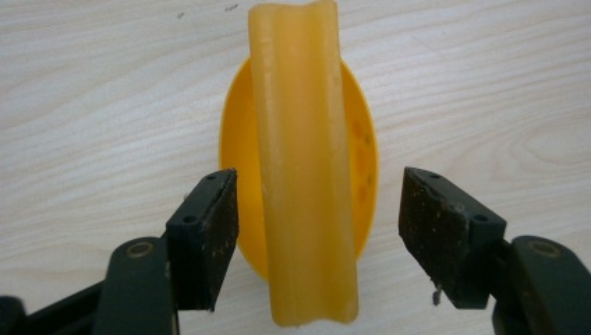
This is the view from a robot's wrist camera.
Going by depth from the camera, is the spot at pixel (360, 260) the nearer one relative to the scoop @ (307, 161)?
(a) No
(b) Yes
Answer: (a) No
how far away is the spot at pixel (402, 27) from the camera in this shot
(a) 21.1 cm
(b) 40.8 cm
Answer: (a) 21.1 cm
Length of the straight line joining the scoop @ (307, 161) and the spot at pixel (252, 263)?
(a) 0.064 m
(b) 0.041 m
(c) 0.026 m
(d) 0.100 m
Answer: (a) 0.064 m
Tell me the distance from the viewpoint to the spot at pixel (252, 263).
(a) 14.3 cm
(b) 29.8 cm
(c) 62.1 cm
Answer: (a) 14.3 cm
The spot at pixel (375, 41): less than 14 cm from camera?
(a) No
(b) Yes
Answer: (a) No
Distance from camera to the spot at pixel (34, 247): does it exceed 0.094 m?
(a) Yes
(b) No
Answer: (a) Yes
